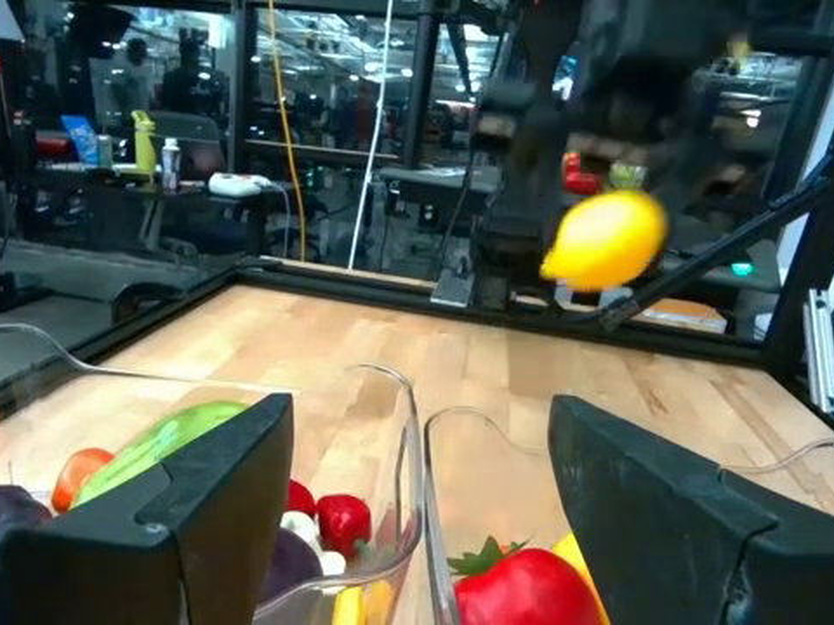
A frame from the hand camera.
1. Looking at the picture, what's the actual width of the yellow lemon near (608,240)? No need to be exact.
About 0.06 m
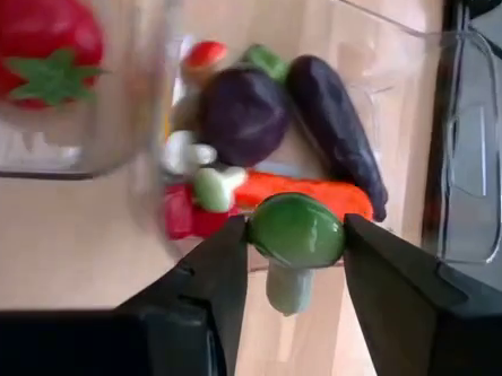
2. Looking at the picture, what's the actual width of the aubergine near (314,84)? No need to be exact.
About 0.04 m
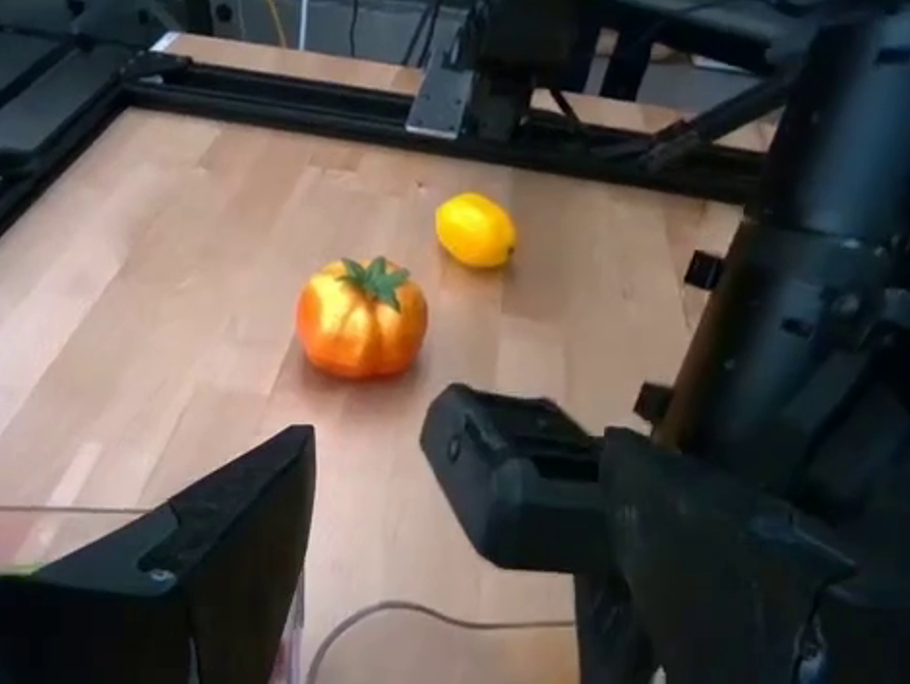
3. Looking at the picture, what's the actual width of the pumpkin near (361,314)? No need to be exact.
About 0.08 m
